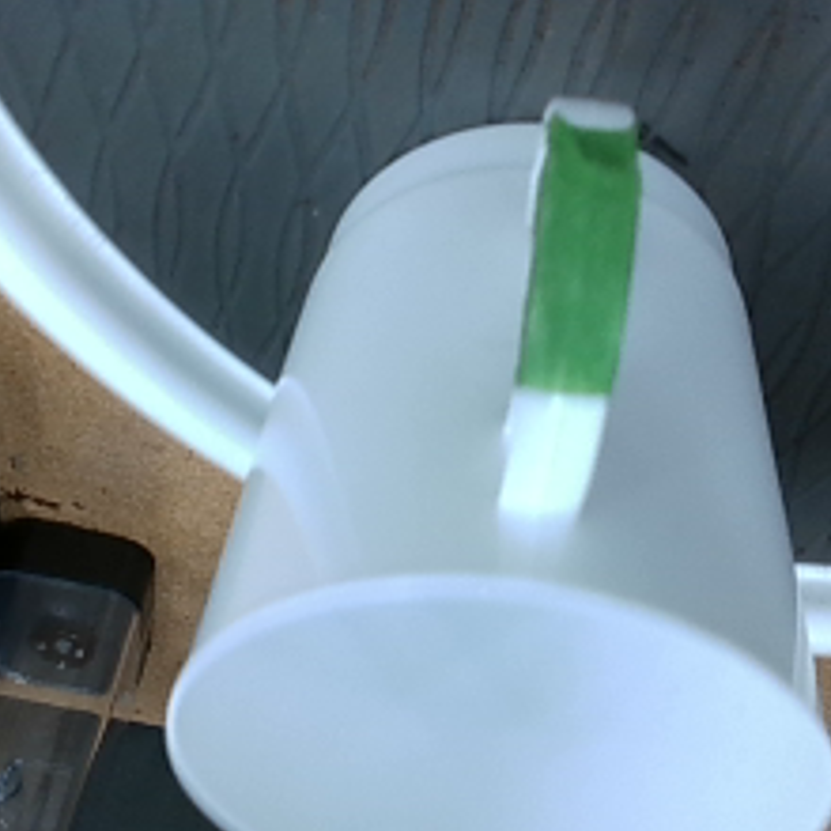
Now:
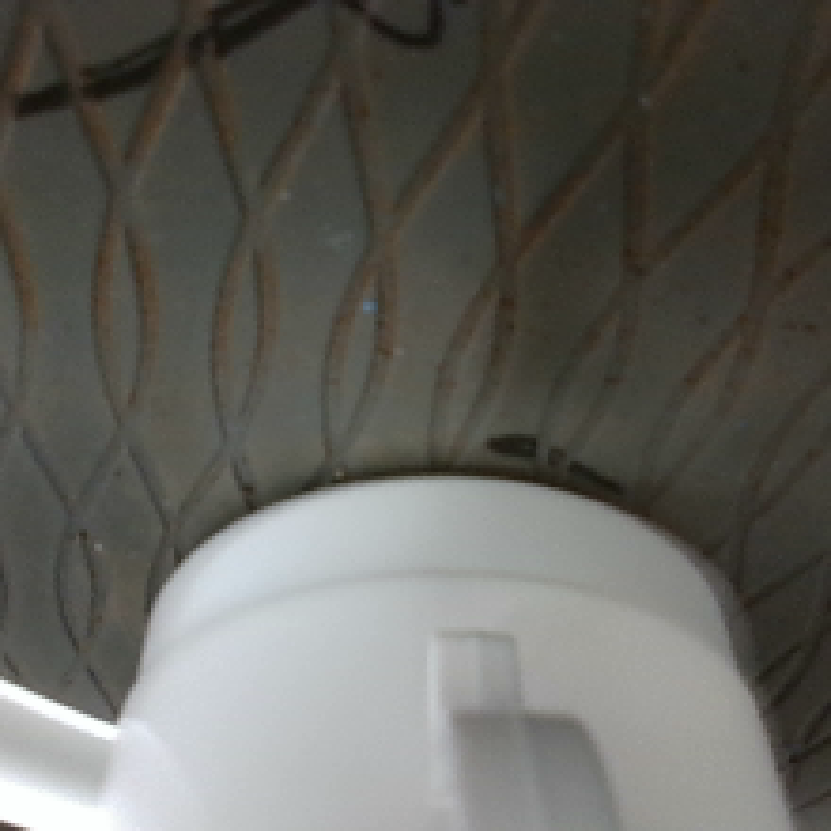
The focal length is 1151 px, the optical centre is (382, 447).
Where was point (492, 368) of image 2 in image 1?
[609, 50]
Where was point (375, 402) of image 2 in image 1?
[528, 79]
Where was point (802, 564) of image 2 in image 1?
[807, 235]
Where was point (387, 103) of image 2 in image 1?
out of view
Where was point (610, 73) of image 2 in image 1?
out of view
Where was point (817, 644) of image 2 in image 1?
[816, 316]
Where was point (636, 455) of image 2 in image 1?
[698, 129]
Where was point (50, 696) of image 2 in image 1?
[249, 365]
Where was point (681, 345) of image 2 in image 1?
[734, 32]
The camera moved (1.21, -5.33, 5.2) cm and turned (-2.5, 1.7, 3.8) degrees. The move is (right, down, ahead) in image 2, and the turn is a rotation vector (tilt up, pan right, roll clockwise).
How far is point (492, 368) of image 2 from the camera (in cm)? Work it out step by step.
In image 1: (609, 50)
Lens distortion: small
Without the rotation = (609, 50) rotated by (2.5, -1.7, -3.8) degrees = (548, -18)
Shift in y = -18 - 368 = -386 px
Pixels from centre = -18 - 447 = -465 px
Depth = (focal length × move down - pixels from centre × move ahead) / shift = (1151 × (-5.33) - (-465) × 5.2) / (-386) = (-6134.83 - (-2418)) / (-386) = -3716.83 / (-386) = 9.6 cm
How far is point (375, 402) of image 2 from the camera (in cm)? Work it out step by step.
In image 1: (528, 79)
Lens distortion: small
Without the rotation = (528, 79) rotated by (2.5, -1.7, -3.8) degrees = (469, 16)
Shift in y = 16 - 402 = -386 px
Pixels from centre = 16 - 447 = -431 px
Depth = (focal length × move down - pixels from centre × move ahead) / shift = (1151 × (-5.33) - (-431) × 5.2) / (-386) = (-6134.83 - (-2241.2)) / (-386) = -3893.63 / (-386) = 10.1 cm
